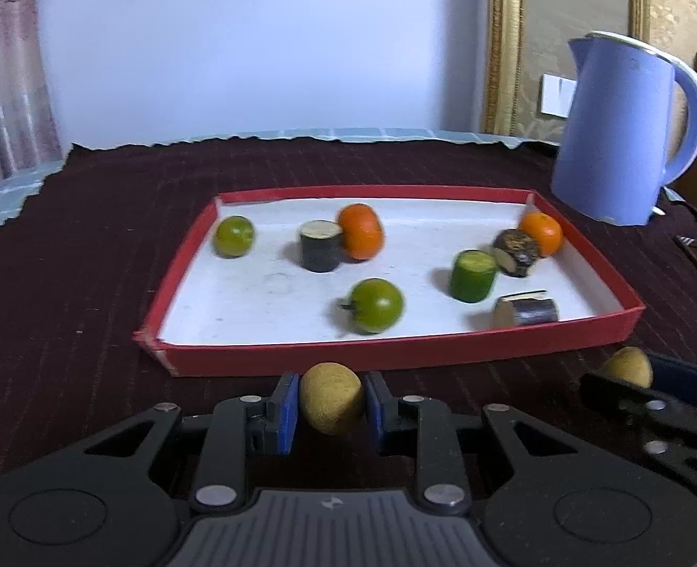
what depth is point x=639, y=147 at
I need it in cm. Leave out the unit. 33.8
Please estimate how far point x=619, y=75 lies from point x=344, y=501. I need it in cm. Leave out the unit. 47.9
Check whether the distance from the camera to point x=284, y=309 exceeds 56 centimeters. no
Note to self: check how much farther point x=29, y=161 is from the camera than point x=344, y=501. I need it in cm. Leave out the unit. 78.8
What's the camera's distance to point x=619, y=75, in cm? Leave out the unit. 31.0
How far away from the viewer does point x=207, y=303 sit, in cm? Leave out the unit. 26.3
Camera distance of point x=104, y=238, in cm? Leave out the unit. 34.3
